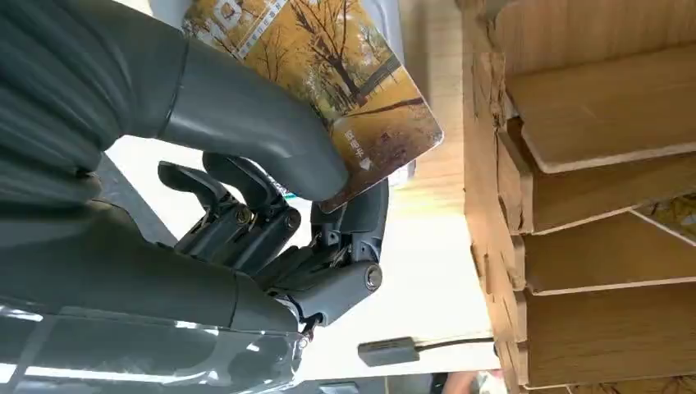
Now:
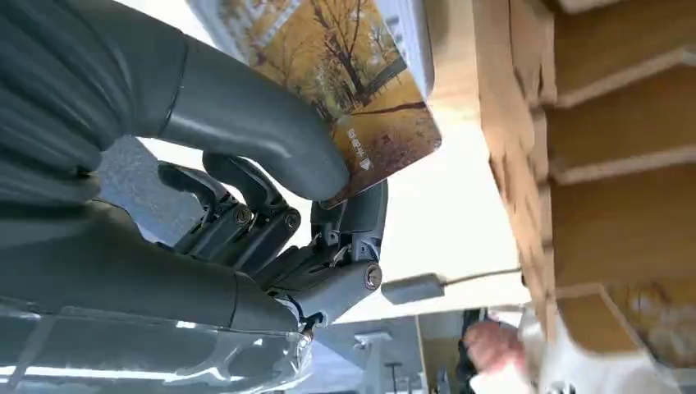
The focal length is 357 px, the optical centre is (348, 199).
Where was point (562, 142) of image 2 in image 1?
[537, 254]
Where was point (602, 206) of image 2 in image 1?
[571, 304]
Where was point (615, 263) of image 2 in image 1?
[582, 363]
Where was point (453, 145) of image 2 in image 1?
[437, 223]
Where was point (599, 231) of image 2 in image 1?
[568, 329]
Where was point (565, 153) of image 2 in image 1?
[540, 265]
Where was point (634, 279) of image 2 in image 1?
[598, 381]
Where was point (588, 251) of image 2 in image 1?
[558, 349]
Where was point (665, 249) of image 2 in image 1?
[625, 354]
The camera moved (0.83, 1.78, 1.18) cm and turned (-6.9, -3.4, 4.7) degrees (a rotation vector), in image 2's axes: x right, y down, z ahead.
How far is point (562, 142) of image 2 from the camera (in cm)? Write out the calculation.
Same point in image 1: (537, 254)
Lens distortion: small
Without the rotation = (537, 254) rotated by (6.9, 3.4, -4.7) degrees = (565, 195)
Parallax in y = 195 - 142 = 53 px
Pixels from centre = 195 - 199 = -4 px
Depth = (focal length * move down - pixels from centre * move ahead) / parallax = (357 * 1.78 - (-4) * 1.18) / 53 = (635.46 - (-4.72)) / 53 = 640.18 / 53 = 12.1 cm
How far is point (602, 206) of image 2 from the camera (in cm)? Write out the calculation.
Same point in image 1: (571, 304)
Lens distortion: small
Without the rotation = (571, 304) rotated by (6.9, 3.4, -4.7) degrees = (602, 242)
Parallax in y = 242 - 206 = 36 px
Pixels from centre = 242 - 199 = 43 px
Depth = (focal length * move down - pixels from centre * move ahead) / parallax = (357 * 1.78 - 43 * 1.18) / 36 = (635.46 - 50.74) / 36 = 584.72 / 36 = 16.2 cm
